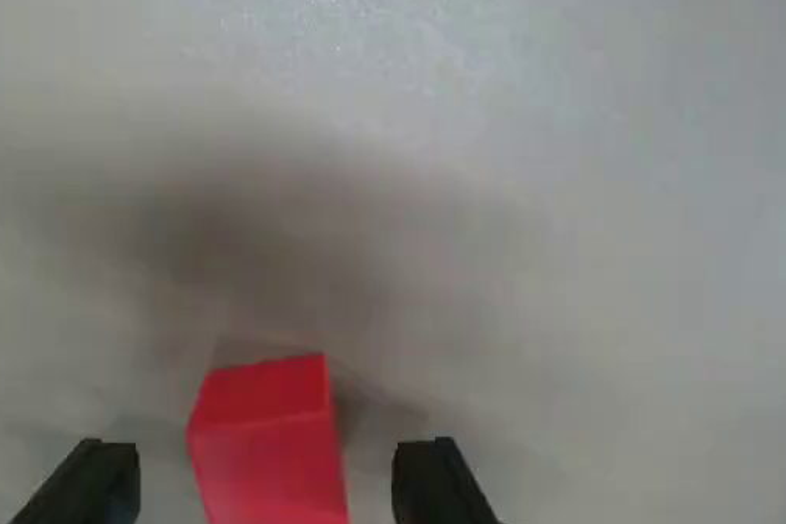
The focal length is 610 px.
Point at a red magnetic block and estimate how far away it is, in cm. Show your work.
Pixel: (269, 453)
Opposite edges: (192, 464), (340, 441)
Span in pixels = sqrt((340 - 192)^2 + (464 - 441)^2) = 150 px
True span: about 3.5 cm
Depth = focal length * true span / span in pixels = 610 * 3.5 / 150 = 14.2 cm
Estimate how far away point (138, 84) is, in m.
0.152
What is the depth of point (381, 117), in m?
0.154
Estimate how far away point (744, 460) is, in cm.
18.2
